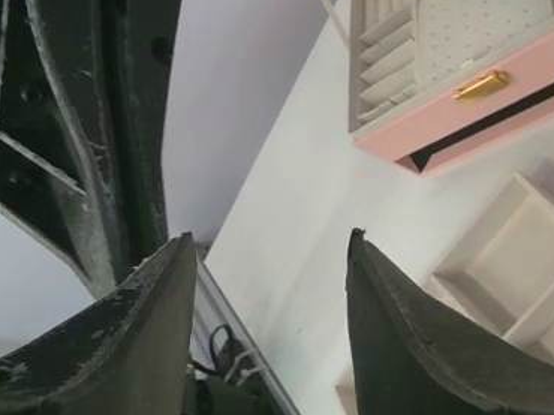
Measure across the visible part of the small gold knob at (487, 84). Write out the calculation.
Physical size ~ 3.6 cm
Opposite edges: (457, 100), (506, 75)
Size in the image = sqrt((506 - 457)**2 + (100 - 75)**2) = 55 px
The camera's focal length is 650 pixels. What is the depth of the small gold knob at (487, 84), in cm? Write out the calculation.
Depth = focal length * physical size / size in the image = 650 * 3.6 / 55 = 42.5 cm
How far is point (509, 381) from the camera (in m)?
0.071
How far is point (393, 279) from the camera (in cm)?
11.4
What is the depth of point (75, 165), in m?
0.190
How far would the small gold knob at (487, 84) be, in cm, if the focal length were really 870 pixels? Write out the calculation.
Depth = focal length * physical size / size in the image = 870 * 3.6 / 55 = 56.9 cm
